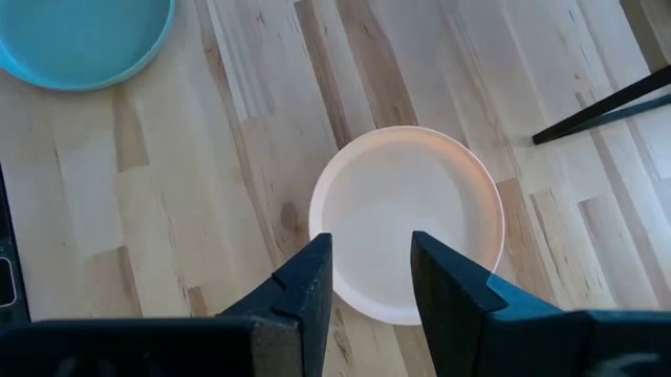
[request] Which horizontal direction does the teal plate seen at <85, 41> take toward the peach plate seen at <408, 221> in this image, right or left?
[reply] right
[request] To avoid the teal plate seen at <85, 41>, does the gripper need to move down or up in the image?
[reply] down
[request] Image-space vertical direction of the teal plate seen at <85, 41> relative to the peach plate seen at <408, 221>: up or down?
[reply] up
